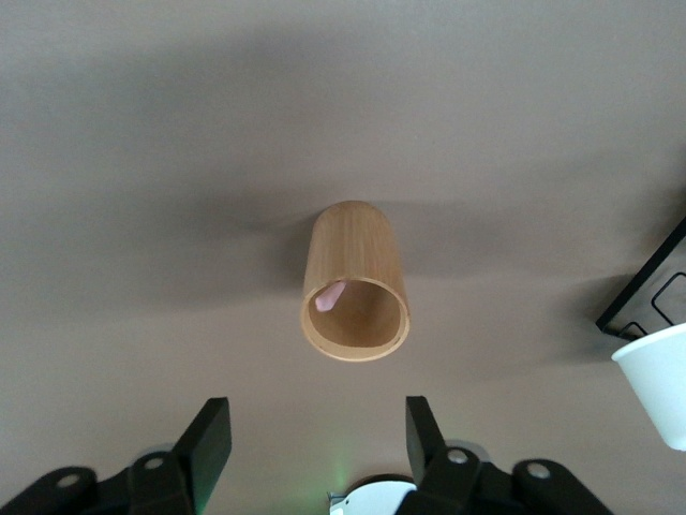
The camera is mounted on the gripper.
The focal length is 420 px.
**Looking at this photo, is point x=468, y=319 or point x=467, y=20 farther from where the picture was taken?**
point x=468, y=319

**Of point x=65, y=402 and point x=388, y=261, which lies nearer to the camera?**
point x=388, y=261

**How far off is point x=151, y=386 from whoever took this picture? Give it in cm. Round it.**
52

**Judge whether point x=125, y=305 lies more than 18 centimetres away from the camera. (yes/no)**
yes

**What distance separates point x=467, y=20 from point x=125, y=305? Give it in cm. Round it.**
42

**What's the depth to point x=420, y=214? Give it in cm. Round it.**
39

**Checking: how far is point x=65, y=402 from point x=420, y=214? Give it in cm. Round it.**
51

